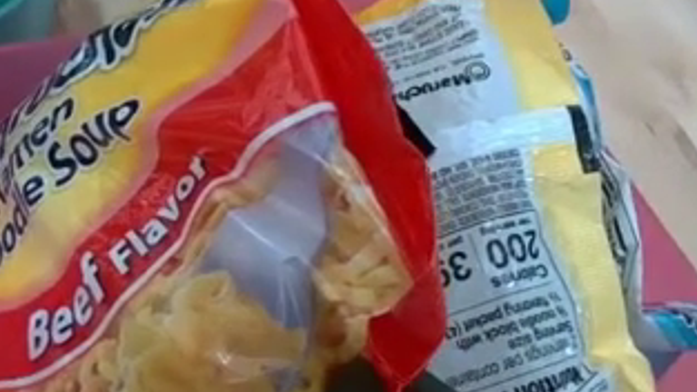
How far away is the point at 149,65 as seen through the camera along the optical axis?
0.442 feet

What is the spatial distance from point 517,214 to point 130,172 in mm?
74

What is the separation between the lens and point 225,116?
0.398ft

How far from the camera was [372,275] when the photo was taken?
4.12 inches

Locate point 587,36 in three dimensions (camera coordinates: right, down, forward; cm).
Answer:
(11.0, -7.3, 35.0)

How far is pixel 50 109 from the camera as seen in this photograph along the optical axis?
14.6 cm

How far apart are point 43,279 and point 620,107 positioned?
0.881ft

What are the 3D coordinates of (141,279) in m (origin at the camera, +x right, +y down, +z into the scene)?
(-0.034, 0.014, 0.118)

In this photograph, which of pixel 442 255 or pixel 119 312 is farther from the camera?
pixel 442 255

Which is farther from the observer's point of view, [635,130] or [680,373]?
[635,130]

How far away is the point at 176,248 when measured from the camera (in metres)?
0.116

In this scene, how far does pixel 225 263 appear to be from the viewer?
0.362 feet

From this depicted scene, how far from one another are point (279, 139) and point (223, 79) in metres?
0.018

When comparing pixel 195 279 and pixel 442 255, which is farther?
pixel 442 255

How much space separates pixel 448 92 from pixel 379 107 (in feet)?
0.160

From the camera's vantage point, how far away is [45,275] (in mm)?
132

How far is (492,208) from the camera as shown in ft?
0.471
